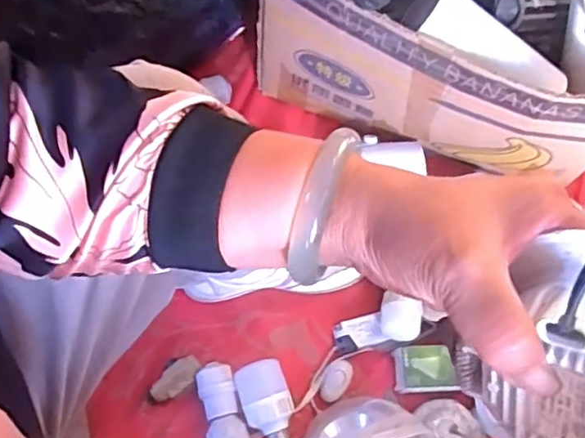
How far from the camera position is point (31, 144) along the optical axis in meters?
0.281

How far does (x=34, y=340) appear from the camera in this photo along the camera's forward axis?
38.7cm

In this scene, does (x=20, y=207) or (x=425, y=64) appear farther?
(x=425, y=64)

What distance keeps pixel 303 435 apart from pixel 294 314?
5.86 inches

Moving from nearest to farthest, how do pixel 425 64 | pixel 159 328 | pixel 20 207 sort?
pixel 20 207 → pixel 425 64 → pixel 159 328

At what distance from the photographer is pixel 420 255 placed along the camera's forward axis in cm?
23.0

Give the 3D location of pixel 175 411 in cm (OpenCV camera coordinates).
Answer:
(-14.3, 23.6, 76.3)

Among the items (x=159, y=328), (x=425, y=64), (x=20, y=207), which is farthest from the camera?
(x=159, y=328)

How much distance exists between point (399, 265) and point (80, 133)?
15.6 centimetres

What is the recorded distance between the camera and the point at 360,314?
783 mm

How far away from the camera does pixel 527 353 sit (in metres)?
0.212

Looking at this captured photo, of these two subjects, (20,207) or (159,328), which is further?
(159,328)

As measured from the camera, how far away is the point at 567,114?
620 millimetres

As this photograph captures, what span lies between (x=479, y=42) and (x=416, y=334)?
1.127ft

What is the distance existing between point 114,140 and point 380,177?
0.120 m

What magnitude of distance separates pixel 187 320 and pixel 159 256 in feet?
1.716

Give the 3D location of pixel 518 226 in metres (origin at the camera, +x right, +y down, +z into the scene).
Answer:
(0.086, 0.003, 0.234)

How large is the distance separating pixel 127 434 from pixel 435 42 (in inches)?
22.64

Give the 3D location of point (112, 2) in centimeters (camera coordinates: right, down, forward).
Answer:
(-22.3, -26.9, 77.3)

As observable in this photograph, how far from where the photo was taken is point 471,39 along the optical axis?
2.083 feet

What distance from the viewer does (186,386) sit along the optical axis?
0.756 metres

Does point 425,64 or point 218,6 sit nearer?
point 425,64

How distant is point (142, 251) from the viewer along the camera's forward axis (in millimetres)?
302
